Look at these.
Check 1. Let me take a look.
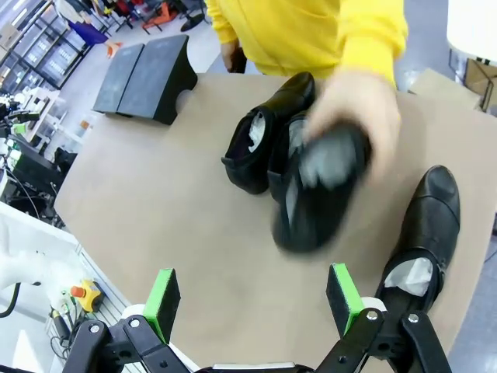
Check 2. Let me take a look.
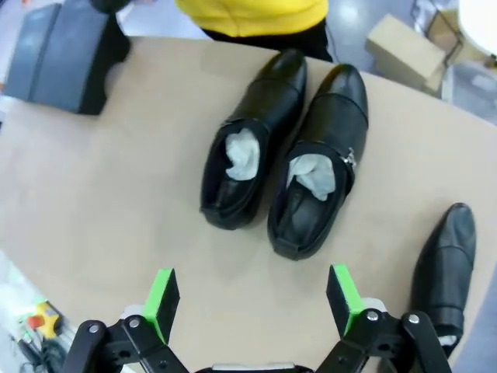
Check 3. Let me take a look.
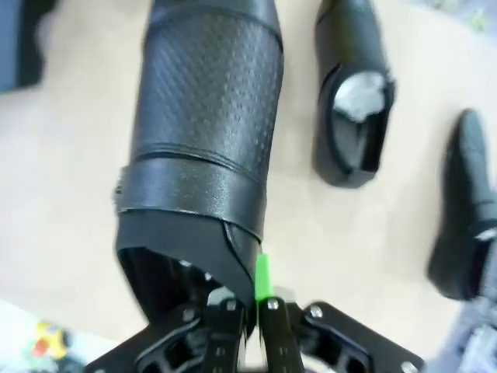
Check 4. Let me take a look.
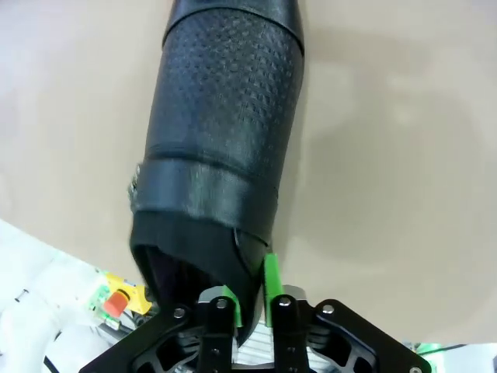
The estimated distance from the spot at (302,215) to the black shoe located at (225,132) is 4.5 inches.
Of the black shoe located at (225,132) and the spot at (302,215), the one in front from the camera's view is the black shoe located at (225,132).
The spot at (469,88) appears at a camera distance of 5.2 inches.
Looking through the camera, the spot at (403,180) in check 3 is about 13.4 inches away.
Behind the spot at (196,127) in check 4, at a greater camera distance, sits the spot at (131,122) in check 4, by 4.0 inches.
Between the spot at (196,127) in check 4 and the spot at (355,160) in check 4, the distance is 4.5 inches.
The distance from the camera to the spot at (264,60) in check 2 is 16.5 inches.
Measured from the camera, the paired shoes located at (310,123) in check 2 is 12.7 inches away.
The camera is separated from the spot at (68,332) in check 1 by 29.7 inches.
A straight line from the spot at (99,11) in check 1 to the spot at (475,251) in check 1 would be 200.4 inches long.
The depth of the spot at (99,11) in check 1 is 134.0 inches.
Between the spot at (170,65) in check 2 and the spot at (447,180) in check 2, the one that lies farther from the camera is the spot at (170,65) in check 2.
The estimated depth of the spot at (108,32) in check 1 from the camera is 152.3 inches.
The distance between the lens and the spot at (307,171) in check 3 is 13.4 inches.
